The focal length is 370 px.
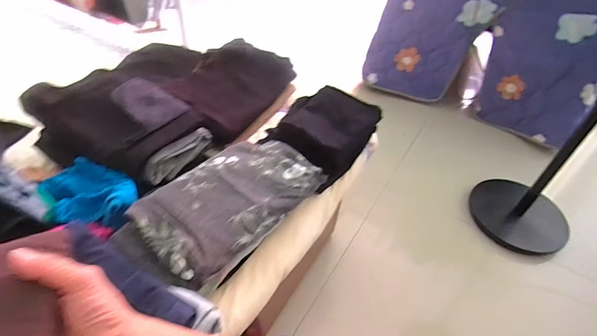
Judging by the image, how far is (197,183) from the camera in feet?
2.04

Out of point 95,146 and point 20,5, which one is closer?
point 95,146

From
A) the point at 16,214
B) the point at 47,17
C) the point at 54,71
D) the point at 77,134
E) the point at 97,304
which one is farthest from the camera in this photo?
the point at 47,17

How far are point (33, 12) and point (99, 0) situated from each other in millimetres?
329

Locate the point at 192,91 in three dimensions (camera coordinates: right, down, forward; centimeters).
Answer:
(-27.9, -20.2, 96.6)

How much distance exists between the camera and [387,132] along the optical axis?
208.7 centimetres

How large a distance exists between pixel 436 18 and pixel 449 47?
15.4cm

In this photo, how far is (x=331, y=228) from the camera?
1.23 meters

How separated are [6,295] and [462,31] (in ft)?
5.96

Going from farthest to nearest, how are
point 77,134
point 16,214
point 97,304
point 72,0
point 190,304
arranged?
point 72,0 > point 77,134 > point 16,214 > point 190,304 > point 97,304

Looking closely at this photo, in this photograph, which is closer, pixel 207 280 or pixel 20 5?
pixel 207 280

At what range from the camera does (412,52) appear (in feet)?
5.88

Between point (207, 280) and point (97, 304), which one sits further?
point (207, 280)

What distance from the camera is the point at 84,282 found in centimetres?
31.4

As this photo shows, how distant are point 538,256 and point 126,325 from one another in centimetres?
156.9

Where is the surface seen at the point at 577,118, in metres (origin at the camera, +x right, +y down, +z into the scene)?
(1.094, -0.193, 1.435)

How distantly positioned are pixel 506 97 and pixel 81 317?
1.95 metres

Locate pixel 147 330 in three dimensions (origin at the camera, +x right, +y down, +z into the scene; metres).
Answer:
(-0.132, 0.142, 0.319)

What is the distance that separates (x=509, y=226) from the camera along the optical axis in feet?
4.74

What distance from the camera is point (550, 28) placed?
4.781ft

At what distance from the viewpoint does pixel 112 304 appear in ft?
1.04

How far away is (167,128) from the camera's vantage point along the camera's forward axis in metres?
0.72

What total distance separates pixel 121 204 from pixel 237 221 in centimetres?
18.9
